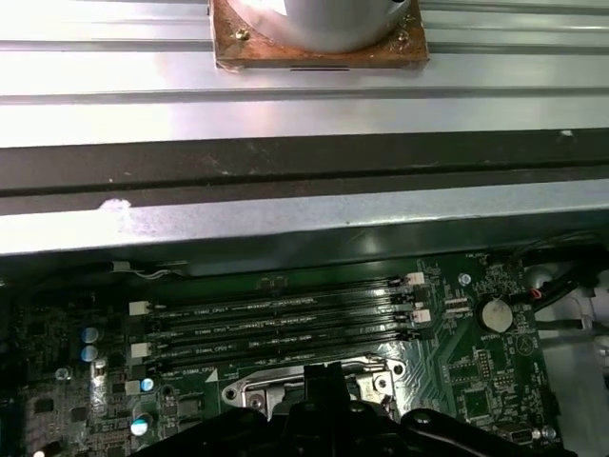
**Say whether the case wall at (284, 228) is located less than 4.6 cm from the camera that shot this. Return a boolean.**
false

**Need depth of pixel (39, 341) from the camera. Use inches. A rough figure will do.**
Close to 7 in.

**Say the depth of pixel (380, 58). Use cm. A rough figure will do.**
27 cm from the camera.

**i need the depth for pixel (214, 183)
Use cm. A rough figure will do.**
It's roughly 7 cm from the lens.

